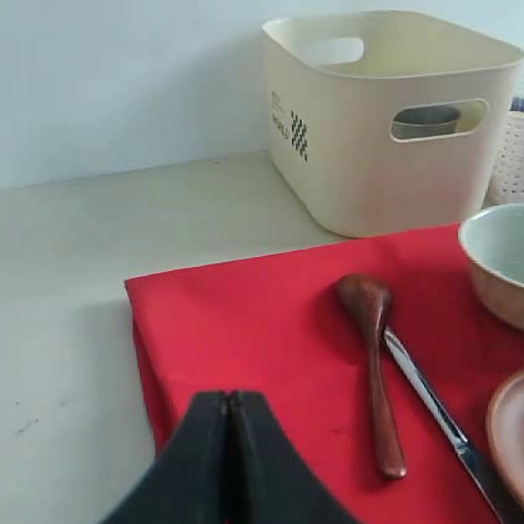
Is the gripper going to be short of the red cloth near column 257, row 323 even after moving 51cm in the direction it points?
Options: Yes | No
No
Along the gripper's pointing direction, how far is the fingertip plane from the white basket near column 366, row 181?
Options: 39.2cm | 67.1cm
39.2cm
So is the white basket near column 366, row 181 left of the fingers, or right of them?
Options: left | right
right
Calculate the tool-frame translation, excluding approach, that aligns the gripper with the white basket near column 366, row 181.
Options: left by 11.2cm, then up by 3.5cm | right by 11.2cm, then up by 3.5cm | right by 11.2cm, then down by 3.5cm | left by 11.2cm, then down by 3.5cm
right by 11.2cm, then down by 3.5cm
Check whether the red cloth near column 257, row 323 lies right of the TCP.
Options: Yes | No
Yes
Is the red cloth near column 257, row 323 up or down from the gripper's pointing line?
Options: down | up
down
